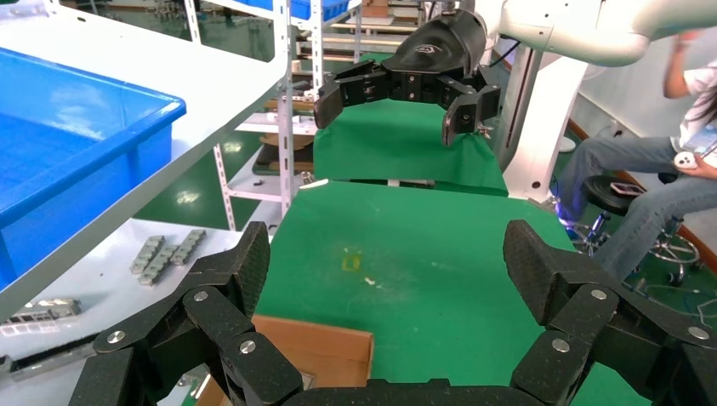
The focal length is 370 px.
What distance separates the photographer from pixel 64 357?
0.61m

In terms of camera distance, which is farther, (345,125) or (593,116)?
(593,116)

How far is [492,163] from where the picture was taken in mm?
1446

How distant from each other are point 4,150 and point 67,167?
7.21 inches

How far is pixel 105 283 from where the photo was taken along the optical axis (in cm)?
75.6

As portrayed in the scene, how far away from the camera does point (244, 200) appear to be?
2290mm

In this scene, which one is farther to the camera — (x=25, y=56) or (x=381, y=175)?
(x=381, y=175)

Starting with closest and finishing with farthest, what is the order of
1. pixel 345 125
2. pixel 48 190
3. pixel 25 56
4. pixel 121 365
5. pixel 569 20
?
pixel 121 365, pixel 48 190, pixel 25 56, pixel 569 20, pixel 345 125

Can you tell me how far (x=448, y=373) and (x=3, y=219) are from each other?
52.6cm

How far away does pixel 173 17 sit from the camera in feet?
15.76

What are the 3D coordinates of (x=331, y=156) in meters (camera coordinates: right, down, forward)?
(-0.106, -0.182, 1.445)

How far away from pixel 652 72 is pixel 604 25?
2.92 meters

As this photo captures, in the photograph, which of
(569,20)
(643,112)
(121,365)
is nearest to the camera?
(121,365)

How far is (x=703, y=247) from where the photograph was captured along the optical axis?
83.95 inches

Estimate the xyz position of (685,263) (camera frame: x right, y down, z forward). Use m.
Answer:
(1.795, 0.331, 2.000)

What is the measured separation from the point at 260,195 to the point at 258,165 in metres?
0.28

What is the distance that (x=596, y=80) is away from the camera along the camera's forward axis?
337.7 centimetres

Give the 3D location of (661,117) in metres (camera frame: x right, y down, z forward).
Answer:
(2.142, -0.609, 2.594)

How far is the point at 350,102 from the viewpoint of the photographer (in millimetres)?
345

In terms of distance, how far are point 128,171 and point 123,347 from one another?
0.967 feet

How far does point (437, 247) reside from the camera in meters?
0.78

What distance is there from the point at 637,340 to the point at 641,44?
605mm

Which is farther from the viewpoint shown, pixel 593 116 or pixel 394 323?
pixel 593 116
